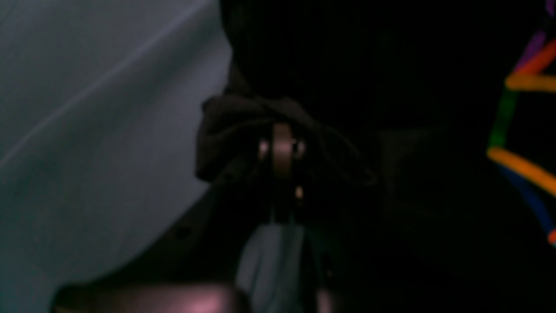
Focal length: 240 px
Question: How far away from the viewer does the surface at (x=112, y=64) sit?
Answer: roughly 156 millimetres

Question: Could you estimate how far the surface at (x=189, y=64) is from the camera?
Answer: roughly 152 millimetres

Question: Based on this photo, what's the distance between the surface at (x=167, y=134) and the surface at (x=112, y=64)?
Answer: roughly 60 millimetres

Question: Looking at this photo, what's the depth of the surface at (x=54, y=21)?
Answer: roughly 161 millimetres

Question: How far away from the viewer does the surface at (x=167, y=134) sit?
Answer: roughly 155 millimetres

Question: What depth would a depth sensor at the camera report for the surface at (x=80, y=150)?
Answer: roughly 161 millimetres

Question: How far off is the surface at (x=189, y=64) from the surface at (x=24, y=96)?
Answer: roughly 125 millimetres

